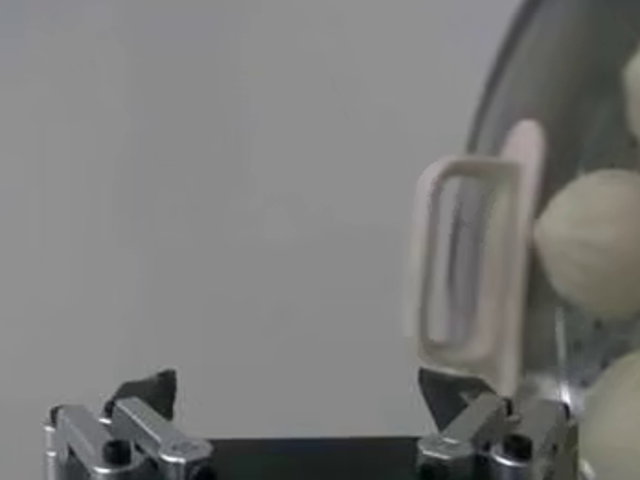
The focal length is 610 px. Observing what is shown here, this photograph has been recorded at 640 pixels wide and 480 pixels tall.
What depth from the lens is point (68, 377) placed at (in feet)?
1.80

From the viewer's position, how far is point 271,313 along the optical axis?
0.56m

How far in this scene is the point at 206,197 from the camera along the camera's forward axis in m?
0.55

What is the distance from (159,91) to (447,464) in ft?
1.50

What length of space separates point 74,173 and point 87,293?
0.361 ft

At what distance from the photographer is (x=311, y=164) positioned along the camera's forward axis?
553 mm

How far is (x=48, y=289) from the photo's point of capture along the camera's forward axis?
53.8 cm

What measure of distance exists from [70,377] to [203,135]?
0.846 ft

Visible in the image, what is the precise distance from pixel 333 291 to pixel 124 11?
1.027 ft

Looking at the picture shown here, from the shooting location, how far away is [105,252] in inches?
21.28

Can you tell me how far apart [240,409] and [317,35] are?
13.75 inches

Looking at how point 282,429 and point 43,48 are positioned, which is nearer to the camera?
point 43,48

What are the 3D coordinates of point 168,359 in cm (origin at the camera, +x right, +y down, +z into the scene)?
(-14.2, 11.1, 55.6)

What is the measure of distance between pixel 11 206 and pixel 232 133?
21.2cm

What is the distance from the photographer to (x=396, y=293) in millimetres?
573

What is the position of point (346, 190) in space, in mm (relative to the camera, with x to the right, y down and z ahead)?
(23, -45, 559)

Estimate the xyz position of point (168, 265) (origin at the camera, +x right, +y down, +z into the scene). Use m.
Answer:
(-0.140, 0.024, 0.548)

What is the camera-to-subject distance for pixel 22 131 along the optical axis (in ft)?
1.71

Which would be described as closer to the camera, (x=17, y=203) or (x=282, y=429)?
(x=17, y=203)

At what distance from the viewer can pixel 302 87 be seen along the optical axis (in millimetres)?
545
